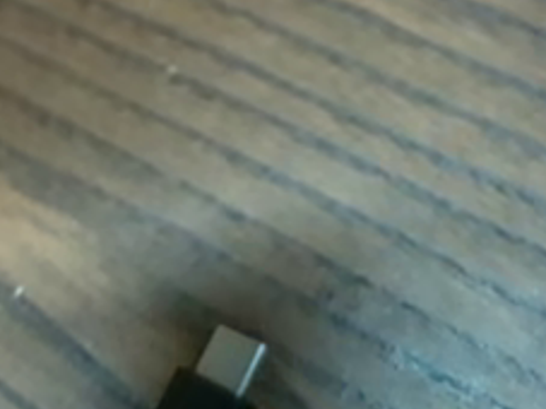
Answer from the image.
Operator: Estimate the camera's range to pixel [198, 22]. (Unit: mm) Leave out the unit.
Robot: 119
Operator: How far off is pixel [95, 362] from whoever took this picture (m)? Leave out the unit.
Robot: 0.106
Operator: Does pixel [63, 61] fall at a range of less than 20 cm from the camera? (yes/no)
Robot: yes
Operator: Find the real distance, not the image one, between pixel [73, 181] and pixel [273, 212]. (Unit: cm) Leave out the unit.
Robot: 2.9
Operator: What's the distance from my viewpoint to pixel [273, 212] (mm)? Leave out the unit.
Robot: 112
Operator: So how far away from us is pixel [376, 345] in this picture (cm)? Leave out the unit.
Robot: 10.8
